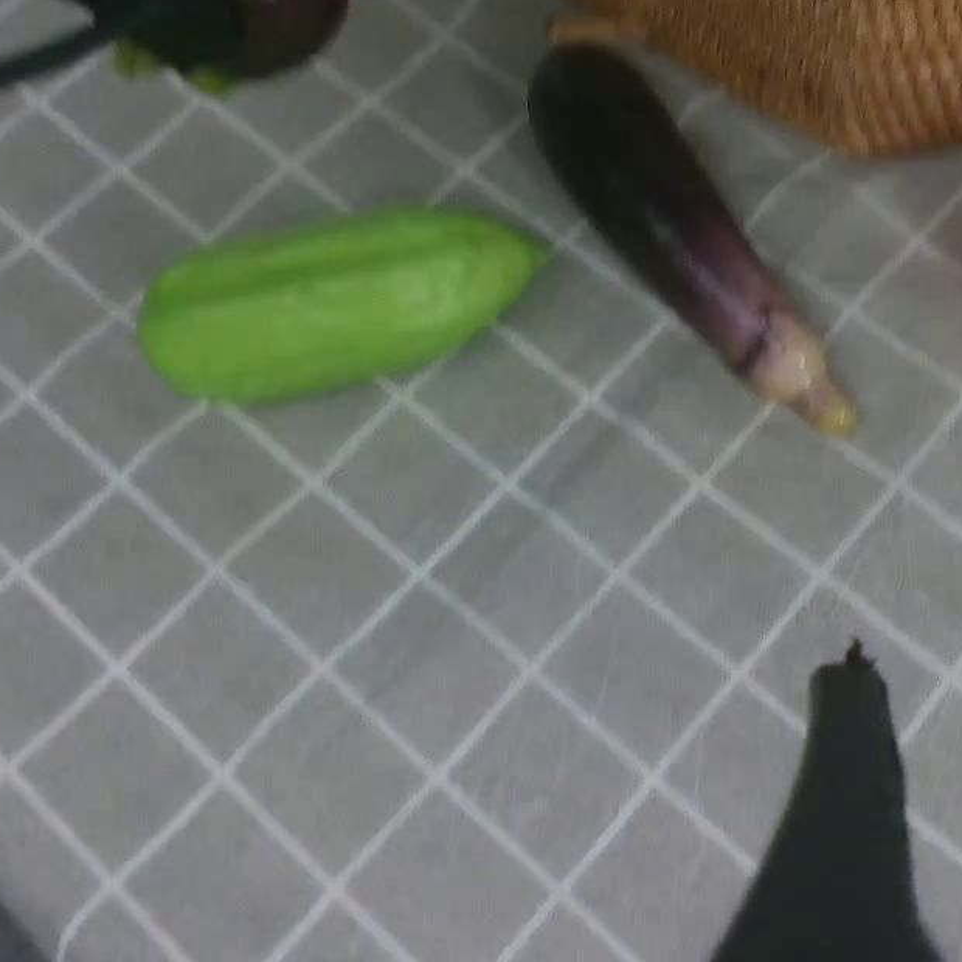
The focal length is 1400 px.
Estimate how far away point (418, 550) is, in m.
0.438
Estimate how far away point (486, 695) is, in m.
0.415
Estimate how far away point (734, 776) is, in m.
0.402
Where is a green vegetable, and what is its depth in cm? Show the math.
Position in the image: (337, 303)
Edges: (140, 349), (549, 255)
Apparent size = √((549 - 140)² + (349 - 255)²) = 420 px
True size ≈ 13.0 cm
Depth = focal length · true size / apparent size = 1400 · 13.0 / 420 = 43.3 cm
